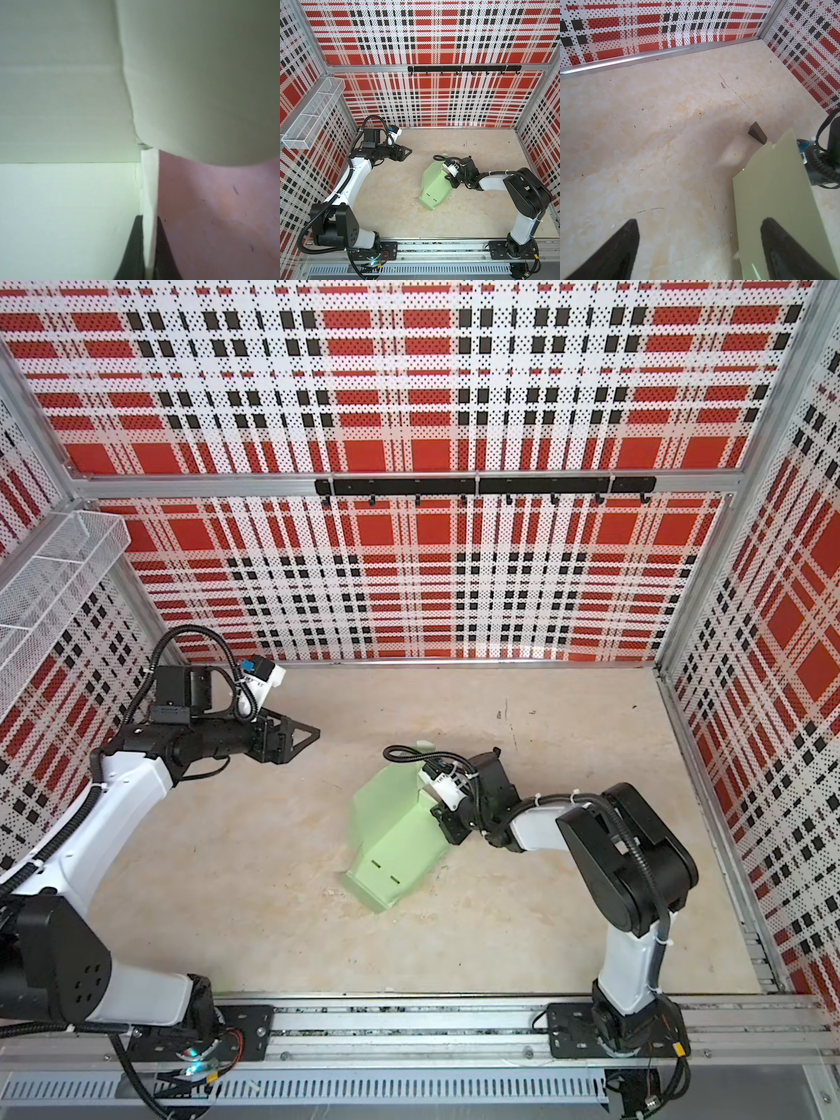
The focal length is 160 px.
sideways move to the small dark brown wedge near (756, 134) (centimetres; positive means right): +16.1
approach-axis distance from the fingertips to the small dark brown wedge near (756, 134) (centimetres): 33.7
